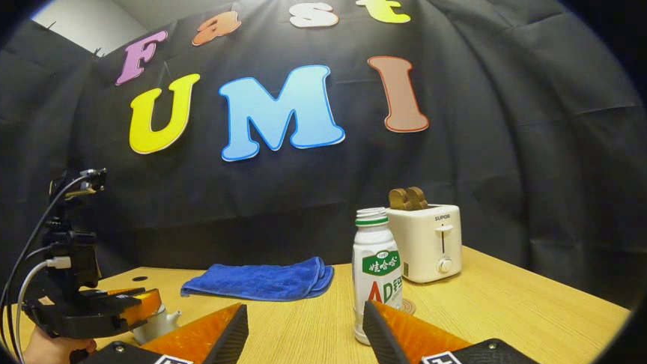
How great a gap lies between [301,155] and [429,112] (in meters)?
0.435

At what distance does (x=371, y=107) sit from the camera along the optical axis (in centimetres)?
66.9

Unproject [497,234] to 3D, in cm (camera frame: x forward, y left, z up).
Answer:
(60.6, -57.1, -17.0)

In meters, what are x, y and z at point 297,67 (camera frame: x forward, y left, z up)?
(0.675, 0.073, 0.413)

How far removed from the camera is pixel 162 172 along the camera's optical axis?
64.0 cm

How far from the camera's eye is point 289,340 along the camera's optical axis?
265mm

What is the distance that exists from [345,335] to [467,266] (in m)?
0.367

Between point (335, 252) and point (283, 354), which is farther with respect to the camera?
point (335, 252)

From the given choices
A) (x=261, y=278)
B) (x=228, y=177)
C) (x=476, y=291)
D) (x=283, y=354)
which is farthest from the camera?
(x=228, y=177)

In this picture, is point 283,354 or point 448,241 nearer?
point 283,354

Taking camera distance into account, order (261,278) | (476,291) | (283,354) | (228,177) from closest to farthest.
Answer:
(283,354) < (476,291) < (261,278) < (228,177)

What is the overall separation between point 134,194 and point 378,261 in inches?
31.84

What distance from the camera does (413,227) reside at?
42.0 centimetres

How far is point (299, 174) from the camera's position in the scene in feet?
2.099

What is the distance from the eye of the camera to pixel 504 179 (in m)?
0.614

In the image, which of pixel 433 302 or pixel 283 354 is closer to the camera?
pixel 283 354

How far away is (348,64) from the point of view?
684mm

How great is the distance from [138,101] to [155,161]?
32.3cm

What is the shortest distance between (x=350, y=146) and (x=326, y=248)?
32.7cm

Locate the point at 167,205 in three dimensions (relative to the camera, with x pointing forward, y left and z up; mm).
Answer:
(632, 489, -74)

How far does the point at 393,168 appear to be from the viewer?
2.164 ft

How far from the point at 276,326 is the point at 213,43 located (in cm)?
101.4

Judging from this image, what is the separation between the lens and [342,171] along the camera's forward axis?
0.645m
